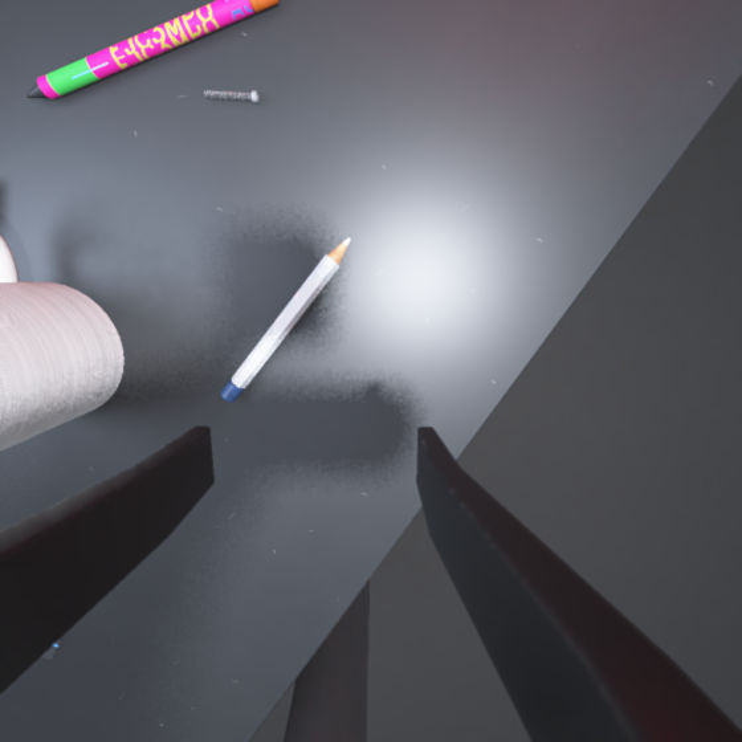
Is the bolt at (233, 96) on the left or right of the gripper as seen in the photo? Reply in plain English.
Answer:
Left!
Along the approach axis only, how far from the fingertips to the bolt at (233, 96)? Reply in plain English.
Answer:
Looks like 9.1 centimetres.
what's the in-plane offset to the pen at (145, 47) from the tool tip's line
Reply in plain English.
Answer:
Roughly 8.5 centimetres to the left and 15.9 centimetres up.
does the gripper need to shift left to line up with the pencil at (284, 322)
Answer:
yes
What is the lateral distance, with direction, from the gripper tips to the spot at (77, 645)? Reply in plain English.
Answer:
I'd say 18.3 centimetres to the left.
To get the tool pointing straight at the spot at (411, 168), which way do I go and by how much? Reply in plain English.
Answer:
3.7 centimetres to the right and 11.0 centimetres up should do it.
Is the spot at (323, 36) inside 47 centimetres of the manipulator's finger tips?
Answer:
yes
